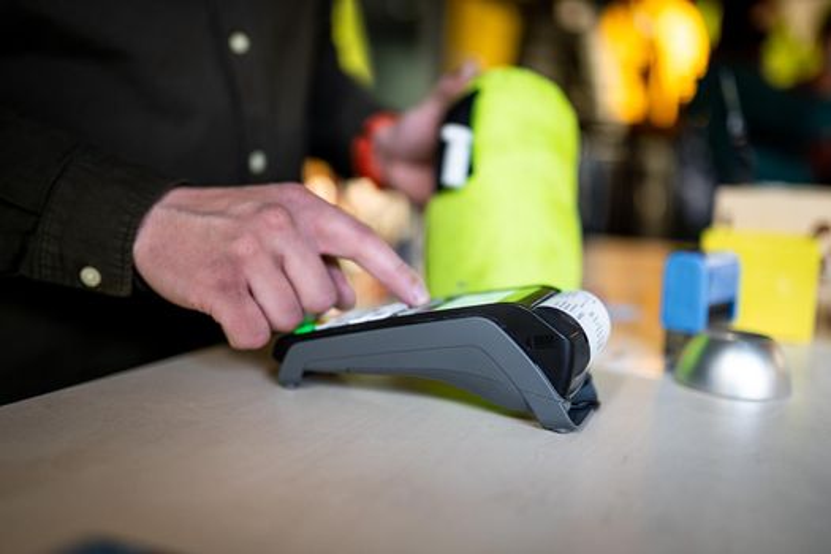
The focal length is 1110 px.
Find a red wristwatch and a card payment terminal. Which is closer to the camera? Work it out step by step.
Red wristwatch: pixel (366, 146), depth ≈ 94.1 cm
Card payment terminal: pixel (470, 347), depth ≈ 57.0 cm
Compare the depths: 57.0 < 94.1
Closer to the camera: card payment terminal
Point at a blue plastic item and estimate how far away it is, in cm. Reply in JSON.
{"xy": [698, 290], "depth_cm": 70.2}
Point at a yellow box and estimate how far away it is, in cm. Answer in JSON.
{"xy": [773, 280], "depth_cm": 77.6}
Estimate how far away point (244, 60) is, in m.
0.775
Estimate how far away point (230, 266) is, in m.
0.597
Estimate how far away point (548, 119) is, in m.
0.742
